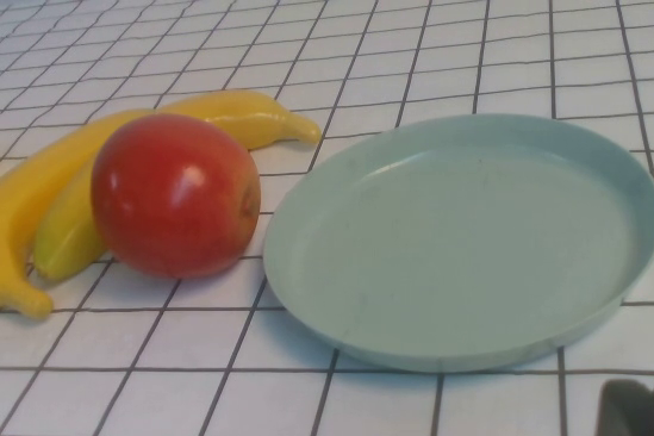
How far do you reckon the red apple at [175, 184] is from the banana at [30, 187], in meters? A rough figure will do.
~0.13 meters
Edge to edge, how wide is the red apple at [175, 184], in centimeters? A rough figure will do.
8 centimeters
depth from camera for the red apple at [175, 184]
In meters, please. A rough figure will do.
0.33 meters from the camera.
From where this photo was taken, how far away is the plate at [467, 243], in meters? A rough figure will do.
About 0.36 meters from the camera.
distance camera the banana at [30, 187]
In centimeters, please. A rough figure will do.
Maybe 41 centimeters.
